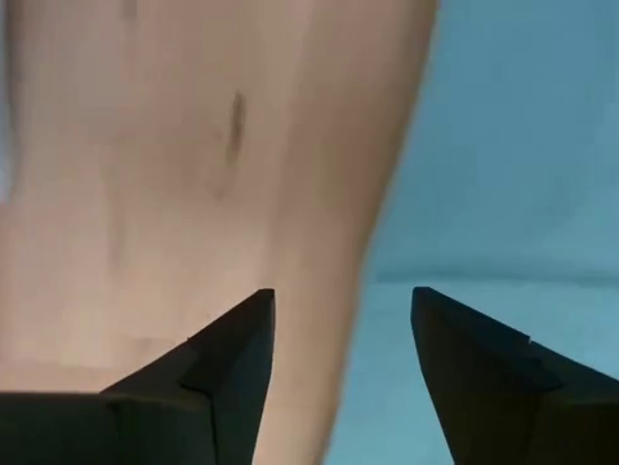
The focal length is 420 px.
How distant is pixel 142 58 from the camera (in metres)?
0.099

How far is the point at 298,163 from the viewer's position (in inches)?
4.57

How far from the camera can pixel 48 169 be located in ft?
0.354

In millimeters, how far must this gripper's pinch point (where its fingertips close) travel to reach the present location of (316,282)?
26

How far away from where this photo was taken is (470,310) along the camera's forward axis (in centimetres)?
9.0

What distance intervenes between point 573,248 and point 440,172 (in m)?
0.059

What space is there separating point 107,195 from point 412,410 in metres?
0.137

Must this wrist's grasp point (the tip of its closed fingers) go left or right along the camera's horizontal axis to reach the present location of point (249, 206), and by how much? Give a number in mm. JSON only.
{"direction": "left", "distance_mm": 27}

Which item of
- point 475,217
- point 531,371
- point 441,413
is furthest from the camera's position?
point 475,217

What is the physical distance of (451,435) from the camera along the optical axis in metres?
0.085

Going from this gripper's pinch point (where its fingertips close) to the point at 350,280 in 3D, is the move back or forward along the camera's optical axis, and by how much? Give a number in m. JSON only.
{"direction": "forward", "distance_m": 0.026}

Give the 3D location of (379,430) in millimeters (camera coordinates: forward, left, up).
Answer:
(171, -29, -82)

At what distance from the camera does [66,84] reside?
10.0cm

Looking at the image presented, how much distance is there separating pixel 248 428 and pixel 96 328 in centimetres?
7.8

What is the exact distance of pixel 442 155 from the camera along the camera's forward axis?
12.1 centimetres

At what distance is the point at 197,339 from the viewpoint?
7.5 centimetres

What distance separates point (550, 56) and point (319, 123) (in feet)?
0.212

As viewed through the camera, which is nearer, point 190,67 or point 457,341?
point 457,341

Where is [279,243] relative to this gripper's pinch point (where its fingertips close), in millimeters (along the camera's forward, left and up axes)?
(17, 19, 17)

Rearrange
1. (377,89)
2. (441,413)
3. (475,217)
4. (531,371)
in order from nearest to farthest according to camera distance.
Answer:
(531,371)
(441,413)
(377,89)
(475,217)

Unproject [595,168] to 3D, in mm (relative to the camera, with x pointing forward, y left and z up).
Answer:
(129, -89, 20)

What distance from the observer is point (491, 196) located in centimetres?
12.9

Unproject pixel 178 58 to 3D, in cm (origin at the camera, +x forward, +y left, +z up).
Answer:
(10.1, 3.2, 4.2)

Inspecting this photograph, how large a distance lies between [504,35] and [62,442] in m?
0.123

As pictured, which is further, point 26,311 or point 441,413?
point 26,311

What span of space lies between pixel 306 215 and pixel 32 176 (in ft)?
0.241

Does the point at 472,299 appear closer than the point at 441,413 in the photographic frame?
No
